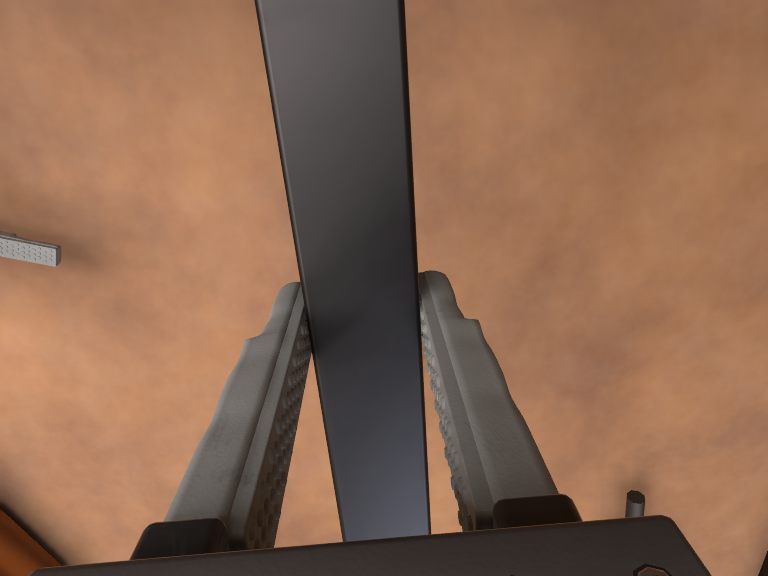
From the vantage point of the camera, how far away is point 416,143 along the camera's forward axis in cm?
41.8

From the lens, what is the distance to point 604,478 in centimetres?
59.3

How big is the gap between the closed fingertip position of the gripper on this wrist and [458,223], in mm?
299

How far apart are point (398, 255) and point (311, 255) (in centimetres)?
2.5

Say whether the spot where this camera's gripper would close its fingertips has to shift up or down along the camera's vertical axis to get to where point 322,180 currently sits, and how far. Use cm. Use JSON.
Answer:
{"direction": "up", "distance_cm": 3.2}

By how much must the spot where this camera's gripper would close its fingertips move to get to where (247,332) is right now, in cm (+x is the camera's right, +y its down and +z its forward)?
(-13.4, 4.2, 32.1)

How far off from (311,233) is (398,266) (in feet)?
0.087

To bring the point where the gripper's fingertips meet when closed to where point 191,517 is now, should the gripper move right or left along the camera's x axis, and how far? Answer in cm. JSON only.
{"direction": "left", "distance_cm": 2.4}

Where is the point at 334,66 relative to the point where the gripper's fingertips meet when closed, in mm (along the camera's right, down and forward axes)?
(-5, -57, -53)

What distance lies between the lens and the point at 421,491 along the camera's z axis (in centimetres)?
17.4

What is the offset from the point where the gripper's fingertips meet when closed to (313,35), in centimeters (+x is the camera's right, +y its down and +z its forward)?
(-1.0, -6.3, -5.6)

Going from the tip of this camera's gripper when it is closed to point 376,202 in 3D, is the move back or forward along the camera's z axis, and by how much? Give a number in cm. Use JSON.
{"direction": "back", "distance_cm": 3.9}

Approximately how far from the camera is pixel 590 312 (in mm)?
494

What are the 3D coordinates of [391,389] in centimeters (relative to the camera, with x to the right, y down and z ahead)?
(0.2, 3.3, 15.4)

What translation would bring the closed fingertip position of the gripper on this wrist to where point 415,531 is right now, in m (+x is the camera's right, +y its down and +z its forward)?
(0.019, 0.090, 0.014)

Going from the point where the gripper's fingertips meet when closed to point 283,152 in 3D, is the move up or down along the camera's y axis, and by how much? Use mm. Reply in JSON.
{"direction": "up", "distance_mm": 39}

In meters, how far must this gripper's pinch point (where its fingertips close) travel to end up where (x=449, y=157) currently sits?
0.290

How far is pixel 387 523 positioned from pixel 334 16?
0.553ft

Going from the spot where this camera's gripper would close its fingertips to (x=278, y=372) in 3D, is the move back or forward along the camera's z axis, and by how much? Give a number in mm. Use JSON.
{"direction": "back", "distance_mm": 54}

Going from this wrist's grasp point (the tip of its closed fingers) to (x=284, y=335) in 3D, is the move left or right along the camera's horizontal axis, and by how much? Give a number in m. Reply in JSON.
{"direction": "left", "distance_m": 0.021}
